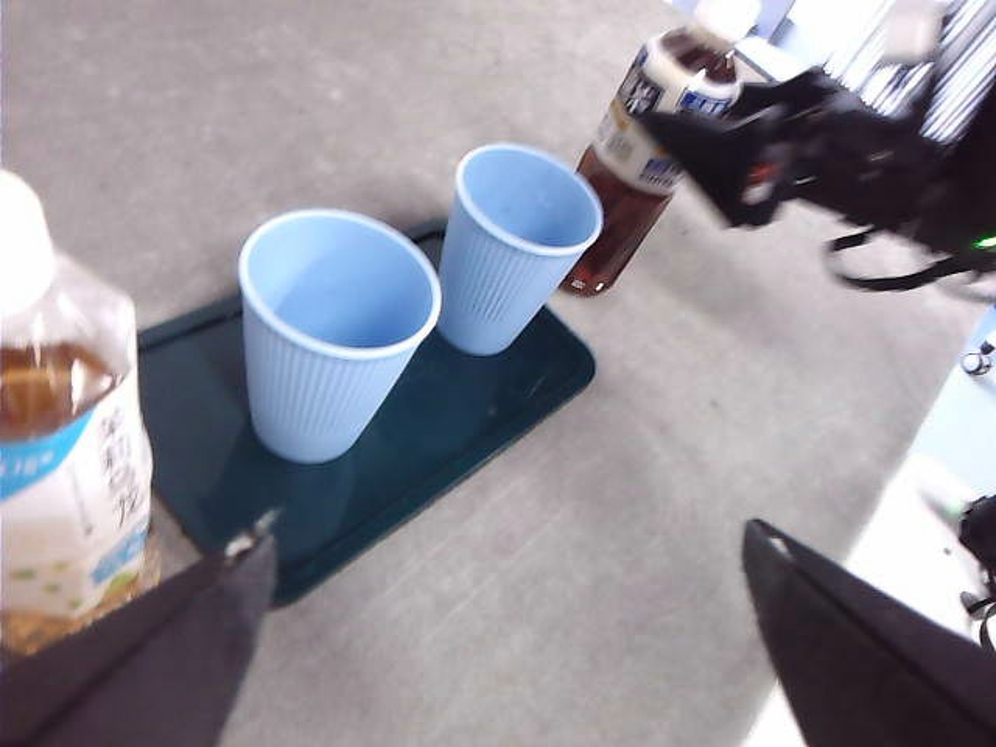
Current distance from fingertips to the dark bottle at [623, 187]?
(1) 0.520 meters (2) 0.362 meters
2
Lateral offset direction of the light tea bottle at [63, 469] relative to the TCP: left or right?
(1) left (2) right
1
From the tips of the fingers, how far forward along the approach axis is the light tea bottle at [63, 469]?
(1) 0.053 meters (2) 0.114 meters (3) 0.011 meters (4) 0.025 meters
1
